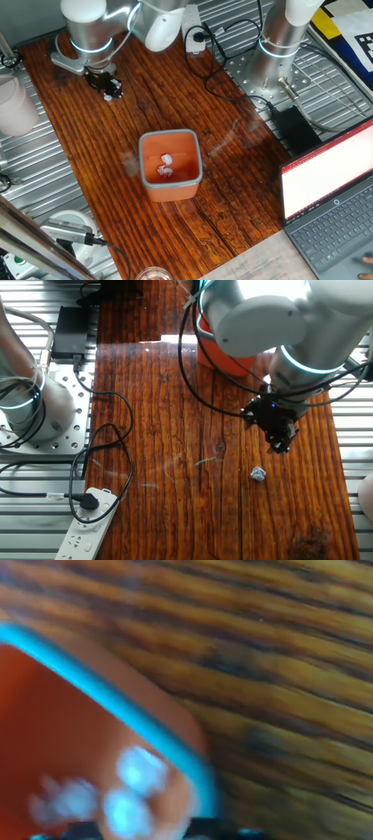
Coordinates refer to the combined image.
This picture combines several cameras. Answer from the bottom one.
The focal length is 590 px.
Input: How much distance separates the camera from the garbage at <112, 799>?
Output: roughly 17.1 inches
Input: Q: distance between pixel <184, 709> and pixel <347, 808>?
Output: roughly 5.3 inches
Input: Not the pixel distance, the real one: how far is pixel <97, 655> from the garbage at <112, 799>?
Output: roughly 4.5 inches
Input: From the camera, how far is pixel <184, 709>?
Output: roughly 16.5 inches
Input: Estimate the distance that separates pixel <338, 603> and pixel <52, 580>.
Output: roughly 8.0 inches
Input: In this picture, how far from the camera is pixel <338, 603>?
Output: roughly 16.0 inches
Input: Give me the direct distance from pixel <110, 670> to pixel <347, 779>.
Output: roughly 7.4 inches
